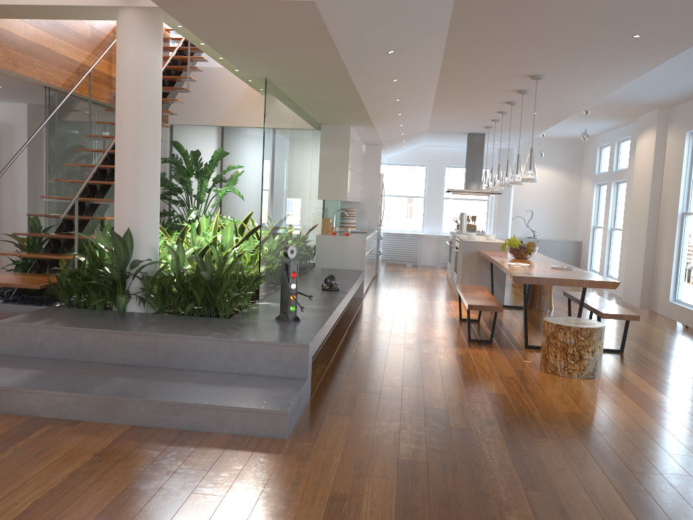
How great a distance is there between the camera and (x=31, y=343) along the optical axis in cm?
393

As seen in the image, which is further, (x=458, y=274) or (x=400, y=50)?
(x=458, y=274)

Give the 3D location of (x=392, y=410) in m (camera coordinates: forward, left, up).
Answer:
(3.69, -0.28, -0.93)

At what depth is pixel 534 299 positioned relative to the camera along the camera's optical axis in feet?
25.6

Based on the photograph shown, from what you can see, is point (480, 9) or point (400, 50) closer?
point (480, 9)

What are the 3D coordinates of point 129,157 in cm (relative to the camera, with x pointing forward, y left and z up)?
(440, 159, 75)

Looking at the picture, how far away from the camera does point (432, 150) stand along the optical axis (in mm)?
12765

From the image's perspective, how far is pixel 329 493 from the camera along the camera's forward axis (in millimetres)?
2598

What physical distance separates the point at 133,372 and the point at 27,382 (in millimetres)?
581

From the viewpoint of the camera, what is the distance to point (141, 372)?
3706mm

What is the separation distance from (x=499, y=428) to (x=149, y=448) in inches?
76.2

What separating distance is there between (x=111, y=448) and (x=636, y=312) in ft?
23.2

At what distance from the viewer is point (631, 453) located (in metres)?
3.20

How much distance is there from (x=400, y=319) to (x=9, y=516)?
4775 mm

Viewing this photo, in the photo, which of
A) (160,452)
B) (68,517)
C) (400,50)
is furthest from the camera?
(400,50)

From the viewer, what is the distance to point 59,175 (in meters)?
6.31

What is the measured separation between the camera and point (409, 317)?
268 inches

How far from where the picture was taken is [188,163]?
24.9 ft

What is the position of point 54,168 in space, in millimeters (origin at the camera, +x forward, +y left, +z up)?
(6219, 3026, 943)

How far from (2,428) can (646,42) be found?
485cm

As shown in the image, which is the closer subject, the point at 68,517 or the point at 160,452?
the point at 68,517

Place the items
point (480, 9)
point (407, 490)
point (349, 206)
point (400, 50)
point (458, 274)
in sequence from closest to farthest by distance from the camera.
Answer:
point (407, 490) → point (480, 9) → point (400, 50) → point (458, 274) → point (349, 206)

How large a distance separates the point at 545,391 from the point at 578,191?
8717 millimetres
